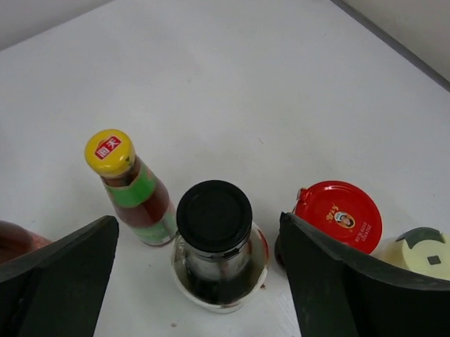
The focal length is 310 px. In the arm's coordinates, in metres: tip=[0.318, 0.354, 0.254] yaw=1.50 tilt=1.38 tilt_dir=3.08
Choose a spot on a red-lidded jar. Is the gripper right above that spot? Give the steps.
Red-lidded jar: pixel (338, 216)
Spot straight below the gripper: (198, 220)
Offset right in the image ~ 0.100 m
Offset up in the image ~ 0.034 m
Image right, in the arm's axes = (cos(yaw), sin(yaw)) = (cos(1.50), sin(1.50)) = (0.071, 0.997)
Image up, in the arm's axes = (-sin(yaw), cos(yaw)) = (-0.997, 0.071)
Move = offset right * image right + offset up * image up = 0.100 * (0.071, 0.997) + 0.034 * (-0.997, 0.071) = (-0.027, 0.102) m
Target = tip + move = (0.318, 0.354) + (-0.027, 0.102) = (0.291, 0.456) m
Length of the move = sqrt((-0.027)**2 + 0.102**2) = 0.106 m
Lined up (within 0.02 m)? 0.106 >= 0.02, so no
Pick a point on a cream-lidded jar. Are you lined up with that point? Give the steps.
Cream-lidded jar: pixel (428, 253)
Spot straight below the gripper: (198, 220)
Offset right in the image ~ 0.177 m
Offset up in the image ~ 0.013 m (measured parallel to the ground, though from here the point appears below the landing spot)
Image right, in the arm's axes = (cos(yaw), sin(yaw)) = (cos(1.50), sin(1.50)) = (0.071, 0.997)
Image up, in the arm's axes = (-sin(yaw), cos(yaw)) = (-0.997, 0.071)
Move = offset right * image right + offset up * image up = 0.177 * (0.071, 0.997) + 0.013 * (-0.997, 0.071) = (0.000, 0.177) m
Target = tip + move = (0.318, 0.354) + (0.000, 0.177) = (0.318, 0.531) m
Length of the move = sqrt(0.000**2 + 0.177**2) = 0.177 m
Lined up (within 0.02 m)? 0.177 >= 0.02, so no
